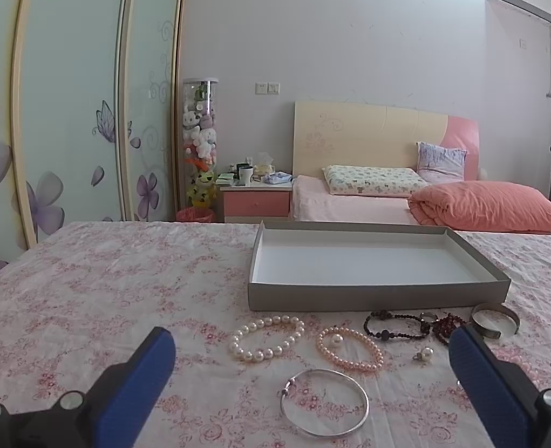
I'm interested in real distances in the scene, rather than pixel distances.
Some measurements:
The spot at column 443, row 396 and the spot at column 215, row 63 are 247.5 cm apart.
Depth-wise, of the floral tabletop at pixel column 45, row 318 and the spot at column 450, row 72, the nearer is the floral tabletop at pixel column 45, row 318.
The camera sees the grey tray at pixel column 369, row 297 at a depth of 34.5 cm.
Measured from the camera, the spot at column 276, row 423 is 21.4 cm away.
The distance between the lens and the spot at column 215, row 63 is 222.6 cm.
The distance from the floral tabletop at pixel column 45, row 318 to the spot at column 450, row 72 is 282.7 cm.
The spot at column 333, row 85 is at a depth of 226.7 cm.
